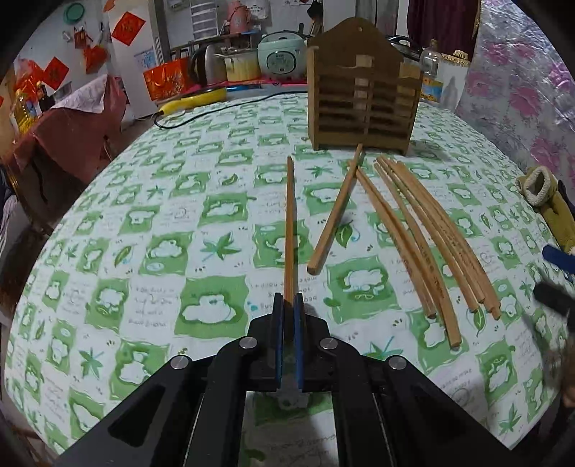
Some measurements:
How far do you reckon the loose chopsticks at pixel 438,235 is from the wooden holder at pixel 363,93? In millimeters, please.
185

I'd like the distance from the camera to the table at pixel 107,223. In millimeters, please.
180

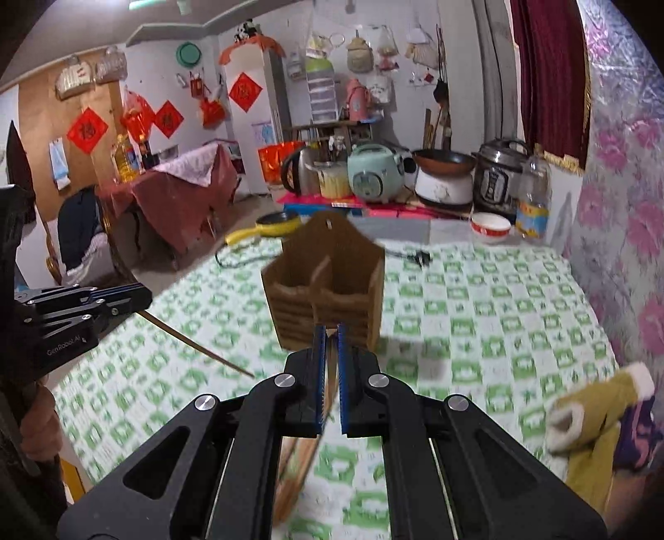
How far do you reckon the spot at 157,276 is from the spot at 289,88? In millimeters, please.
2178

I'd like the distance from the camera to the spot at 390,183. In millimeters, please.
880

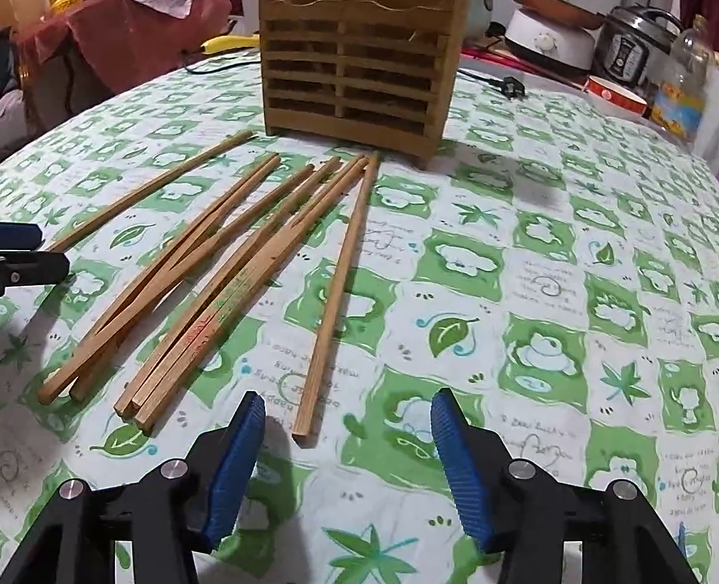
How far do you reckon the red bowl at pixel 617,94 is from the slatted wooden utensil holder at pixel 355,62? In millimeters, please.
526

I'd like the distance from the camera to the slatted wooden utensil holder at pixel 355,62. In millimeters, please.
218

